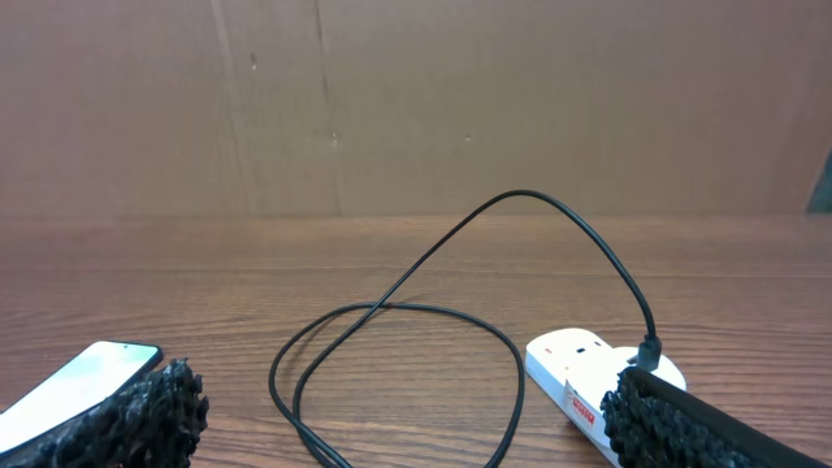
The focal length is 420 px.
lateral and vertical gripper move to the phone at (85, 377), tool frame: left 10.8 inches, then down 7.2 inches
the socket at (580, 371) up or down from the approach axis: down
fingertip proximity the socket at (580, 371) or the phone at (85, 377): socket
